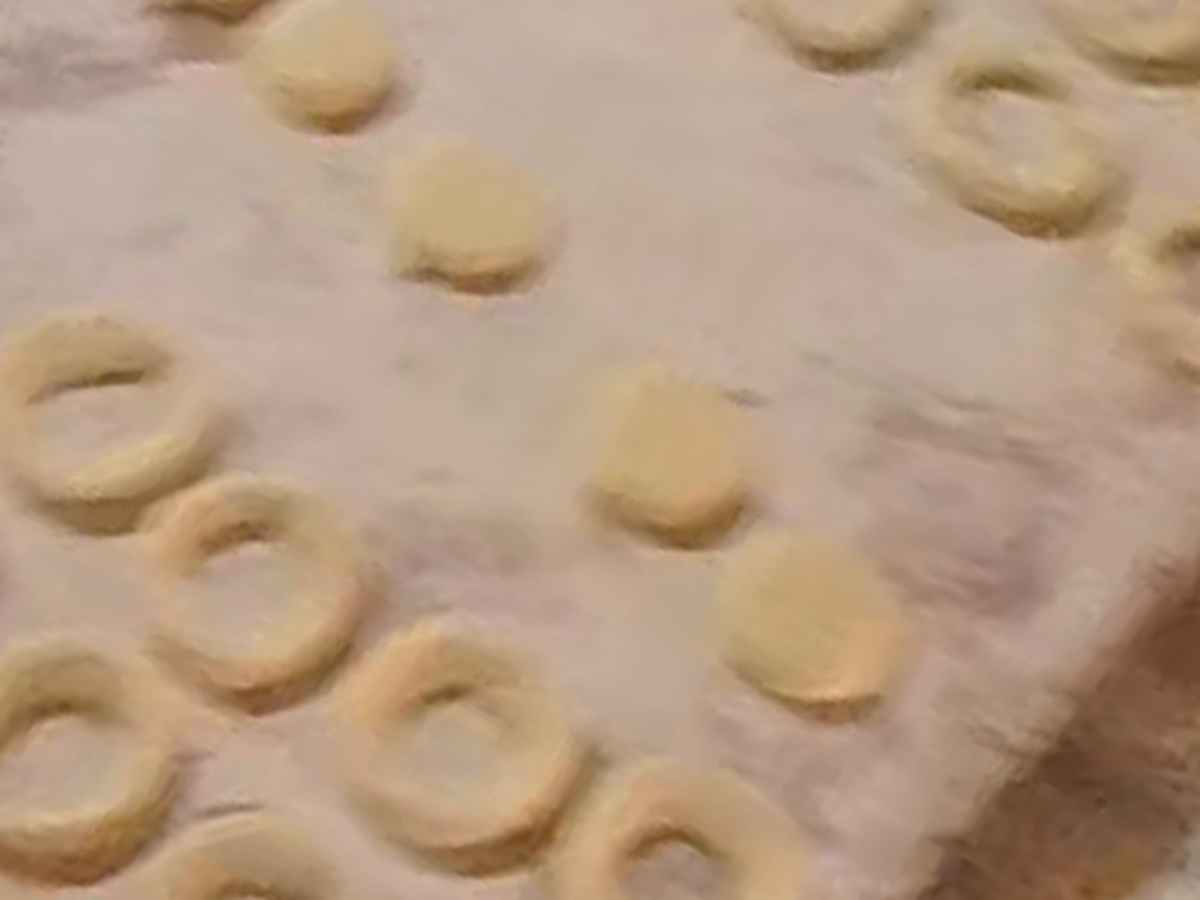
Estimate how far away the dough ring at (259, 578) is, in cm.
56.2
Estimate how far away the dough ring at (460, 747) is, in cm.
53.8
